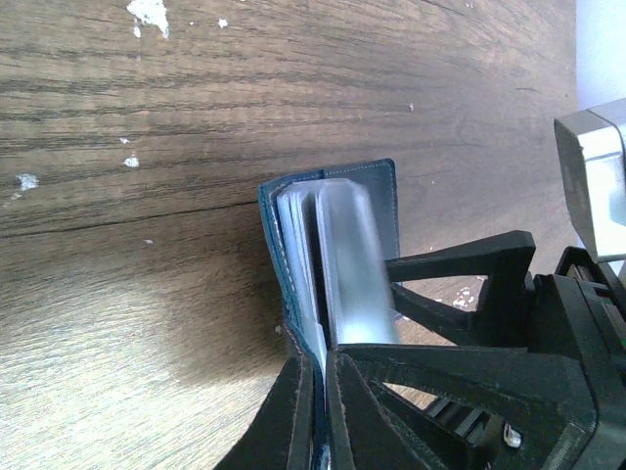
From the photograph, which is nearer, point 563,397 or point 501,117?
point 563,397

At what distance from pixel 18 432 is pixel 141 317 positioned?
4.9cm

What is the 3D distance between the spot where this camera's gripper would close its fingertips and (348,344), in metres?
0.04

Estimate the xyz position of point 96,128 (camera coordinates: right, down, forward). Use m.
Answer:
(-0.077, -0.038, 0.133)

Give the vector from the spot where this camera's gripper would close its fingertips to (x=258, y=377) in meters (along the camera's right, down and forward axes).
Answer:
(-0.029, 0.032, 0.090)

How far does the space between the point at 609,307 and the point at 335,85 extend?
6.46 inches

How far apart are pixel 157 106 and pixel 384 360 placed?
0.13 metres

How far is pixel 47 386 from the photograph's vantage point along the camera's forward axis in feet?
0.41

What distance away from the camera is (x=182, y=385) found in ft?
0.52

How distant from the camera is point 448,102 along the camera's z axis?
29.9cm

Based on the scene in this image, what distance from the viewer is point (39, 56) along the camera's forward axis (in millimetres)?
121

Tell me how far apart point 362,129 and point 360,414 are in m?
0.19

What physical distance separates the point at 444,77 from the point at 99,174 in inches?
10.18

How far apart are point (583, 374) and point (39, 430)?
167 millimetres

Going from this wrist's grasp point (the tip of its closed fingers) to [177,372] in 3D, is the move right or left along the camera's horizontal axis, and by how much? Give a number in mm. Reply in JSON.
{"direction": "left", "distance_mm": 58}

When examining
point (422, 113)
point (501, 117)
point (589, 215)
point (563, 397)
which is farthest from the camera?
point (501, 117)

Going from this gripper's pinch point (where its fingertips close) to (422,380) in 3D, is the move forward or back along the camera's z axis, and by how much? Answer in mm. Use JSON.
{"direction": "forward", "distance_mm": 23}

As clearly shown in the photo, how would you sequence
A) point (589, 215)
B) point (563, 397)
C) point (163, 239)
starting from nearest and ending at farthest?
point (563, 397) < point (589, 215) < point (163, 239)

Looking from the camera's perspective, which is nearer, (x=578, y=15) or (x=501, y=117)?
(x=501, y=117)

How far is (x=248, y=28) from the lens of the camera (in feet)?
0.57

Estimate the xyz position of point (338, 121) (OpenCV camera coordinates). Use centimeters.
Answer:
(1.2, -6.6, 21.6)

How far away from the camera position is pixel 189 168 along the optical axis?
0.16 meters

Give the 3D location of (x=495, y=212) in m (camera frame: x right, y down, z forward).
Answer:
(0.173, -0.025, 0.369)

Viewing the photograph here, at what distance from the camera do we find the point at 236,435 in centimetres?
17.7

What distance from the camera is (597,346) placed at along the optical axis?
0.11 meters

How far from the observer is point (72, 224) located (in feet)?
0.42

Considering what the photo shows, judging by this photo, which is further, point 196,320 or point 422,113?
point 422,113
